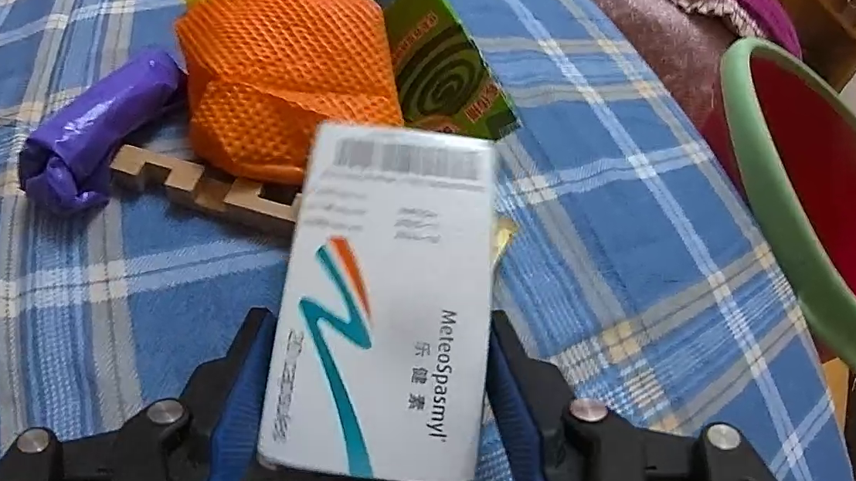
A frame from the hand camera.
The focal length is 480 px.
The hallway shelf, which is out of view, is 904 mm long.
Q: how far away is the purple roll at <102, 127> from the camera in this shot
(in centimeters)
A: About 13.3 centimeters.
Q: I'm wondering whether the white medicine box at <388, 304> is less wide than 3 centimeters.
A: No.
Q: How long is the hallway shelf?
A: 904 mm
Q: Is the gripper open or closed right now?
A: The gripper's jaws are apart, with a box between them.
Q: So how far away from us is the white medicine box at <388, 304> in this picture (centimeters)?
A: About 10.6 centimeters.
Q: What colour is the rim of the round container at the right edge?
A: Light green
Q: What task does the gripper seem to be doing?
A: It seems to be picking up or moving a small medicine box.
